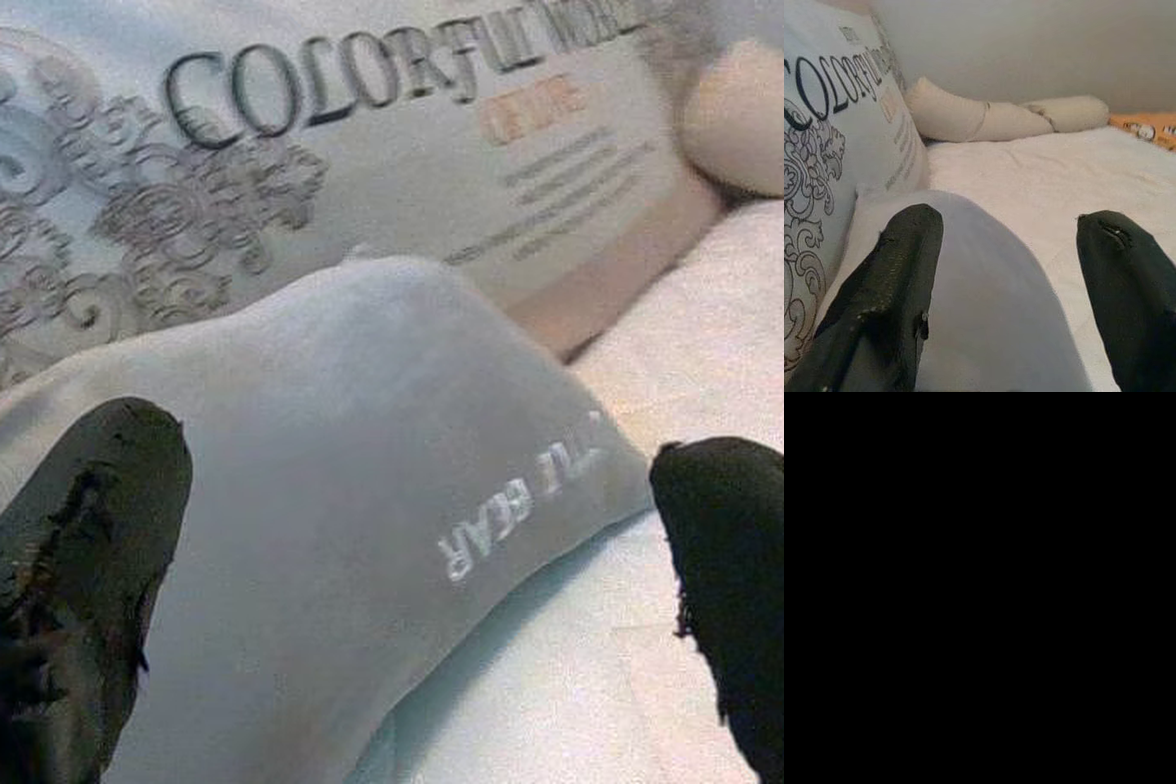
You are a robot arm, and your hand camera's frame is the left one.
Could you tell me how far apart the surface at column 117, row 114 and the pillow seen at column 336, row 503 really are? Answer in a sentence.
It's about 26.2 centimeters.
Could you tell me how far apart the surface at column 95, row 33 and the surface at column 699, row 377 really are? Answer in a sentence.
It's about 50.8 centimeters.
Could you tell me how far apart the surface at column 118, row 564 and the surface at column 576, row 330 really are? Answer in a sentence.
It's about 62.7 centimeters.
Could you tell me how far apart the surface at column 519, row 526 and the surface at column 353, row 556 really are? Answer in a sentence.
It's about 9.8 centimeters.
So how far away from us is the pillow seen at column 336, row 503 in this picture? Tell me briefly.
Estimated at 29.5 centimeters.
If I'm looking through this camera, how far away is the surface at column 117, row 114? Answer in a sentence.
The surface at column 117, row 114 sits about 39.0 centimeters away.
